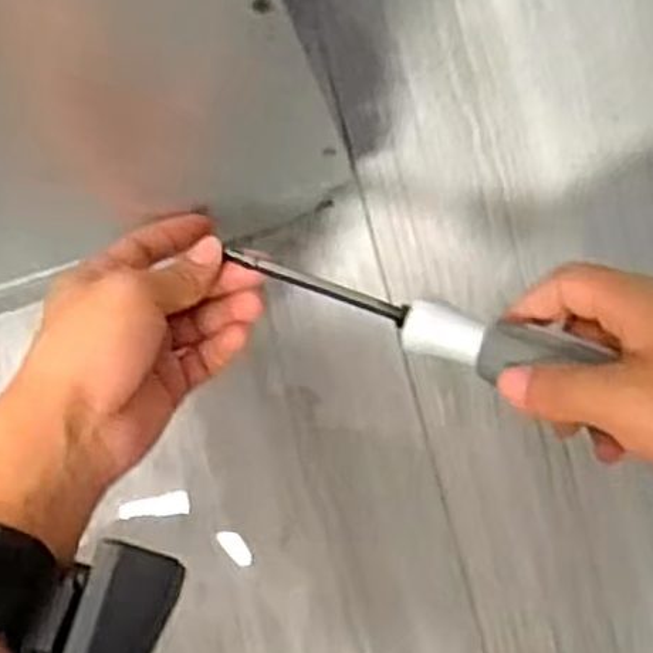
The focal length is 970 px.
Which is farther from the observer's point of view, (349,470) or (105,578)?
(349,470)

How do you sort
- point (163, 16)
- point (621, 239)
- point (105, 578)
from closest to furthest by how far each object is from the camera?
1. point (105, 578)
2. point (163, 16)
3. point (621, 239)

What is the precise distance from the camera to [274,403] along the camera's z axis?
552mm

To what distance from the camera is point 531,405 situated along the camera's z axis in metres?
0.359

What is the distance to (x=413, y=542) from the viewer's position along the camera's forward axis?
55.0 centimetres

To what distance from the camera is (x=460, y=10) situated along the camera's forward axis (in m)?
0.516

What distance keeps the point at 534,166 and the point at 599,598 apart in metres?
0.243

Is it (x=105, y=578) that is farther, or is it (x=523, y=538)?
(x=523, y=538)

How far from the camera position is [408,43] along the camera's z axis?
1.714ft

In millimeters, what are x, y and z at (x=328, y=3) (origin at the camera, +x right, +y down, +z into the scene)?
(1, -172, 522)

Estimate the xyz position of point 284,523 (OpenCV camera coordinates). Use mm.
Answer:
(-24, 113, 558)

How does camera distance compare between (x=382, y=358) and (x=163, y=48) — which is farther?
(x=382, y=358)

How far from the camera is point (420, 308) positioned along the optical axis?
393 mm

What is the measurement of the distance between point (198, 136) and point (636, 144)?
230mm

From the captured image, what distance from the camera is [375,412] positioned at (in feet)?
1.781

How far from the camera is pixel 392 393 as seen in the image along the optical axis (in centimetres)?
53.9

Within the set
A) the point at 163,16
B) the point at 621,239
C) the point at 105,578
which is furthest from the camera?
the point at 621,239

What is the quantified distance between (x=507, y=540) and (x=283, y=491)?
0.130 meters

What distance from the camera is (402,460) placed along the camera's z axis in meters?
0.543

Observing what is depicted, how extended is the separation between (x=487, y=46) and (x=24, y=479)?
0.323 m

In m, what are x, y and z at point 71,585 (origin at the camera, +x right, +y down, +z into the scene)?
(-0.092, 0.094, 0.356)

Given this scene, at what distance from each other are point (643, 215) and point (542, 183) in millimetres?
57

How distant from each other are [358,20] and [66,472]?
0.948 ft
